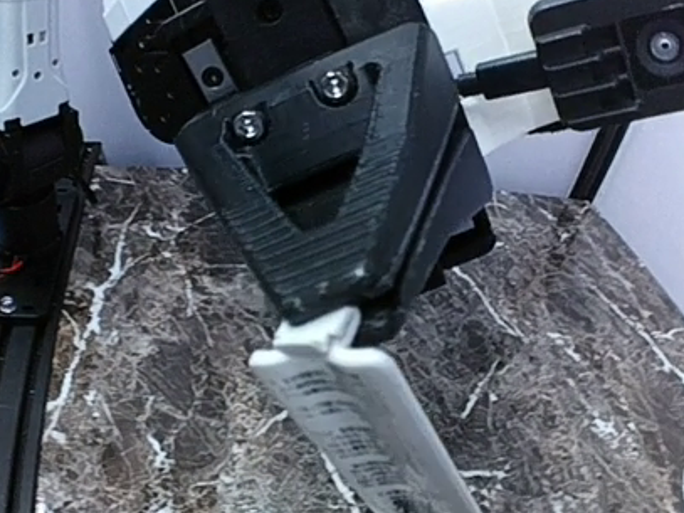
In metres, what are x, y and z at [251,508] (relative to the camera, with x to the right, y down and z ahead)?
(-0.059, 0.163, 0.345)

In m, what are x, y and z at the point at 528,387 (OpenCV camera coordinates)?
(0.168, 0.116, 0.489)

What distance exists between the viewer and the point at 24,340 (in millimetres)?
406

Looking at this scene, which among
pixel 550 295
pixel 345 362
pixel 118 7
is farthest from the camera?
pixel 550 295

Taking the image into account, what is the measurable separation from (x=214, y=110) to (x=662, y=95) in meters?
0.110

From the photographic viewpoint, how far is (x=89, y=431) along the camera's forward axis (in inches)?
14.23

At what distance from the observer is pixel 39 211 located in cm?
44.7

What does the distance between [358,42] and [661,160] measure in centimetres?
76.7

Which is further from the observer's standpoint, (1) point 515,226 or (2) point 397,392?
(1) point 515,226

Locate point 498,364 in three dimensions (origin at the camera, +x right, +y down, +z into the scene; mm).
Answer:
(142, 97, 504)

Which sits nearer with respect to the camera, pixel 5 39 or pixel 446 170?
pixel 446 170

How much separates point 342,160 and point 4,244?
1.449ft

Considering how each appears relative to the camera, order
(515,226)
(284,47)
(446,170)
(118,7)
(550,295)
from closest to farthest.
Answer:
(446,170), (284,47), (118,7), (550,295), (515,226)

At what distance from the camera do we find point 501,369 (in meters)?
0.500

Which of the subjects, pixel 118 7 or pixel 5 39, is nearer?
pixel 118 7

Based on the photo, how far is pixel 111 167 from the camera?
62.8 cm

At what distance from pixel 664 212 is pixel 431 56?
0.755 m

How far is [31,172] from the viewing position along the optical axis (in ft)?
1.311

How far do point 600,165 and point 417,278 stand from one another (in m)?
0.867

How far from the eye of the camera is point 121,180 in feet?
2.008

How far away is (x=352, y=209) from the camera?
0.287 feet

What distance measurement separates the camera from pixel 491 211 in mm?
731

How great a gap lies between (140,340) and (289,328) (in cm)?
39.4
